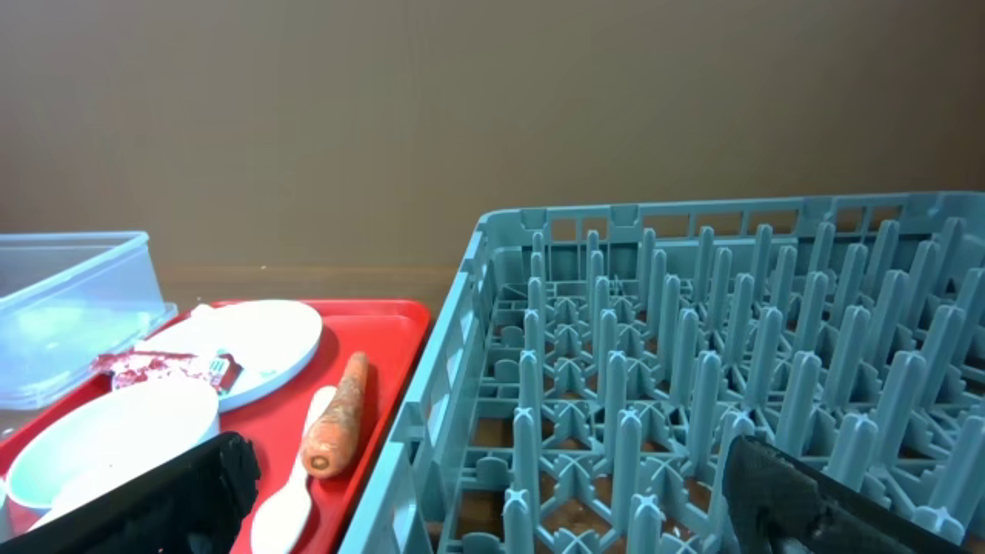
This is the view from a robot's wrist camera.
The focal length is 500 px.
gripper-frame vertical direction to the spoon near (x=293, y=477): down
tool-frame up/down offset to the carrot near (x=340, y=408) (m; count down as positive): 0.17
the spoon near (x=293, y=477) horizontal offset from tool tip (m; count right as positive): -0.13
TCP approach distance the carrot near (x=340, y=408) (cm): 22
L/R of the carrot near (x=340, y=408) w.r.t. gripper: left
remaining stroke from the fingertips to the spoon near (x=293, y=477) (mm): 177
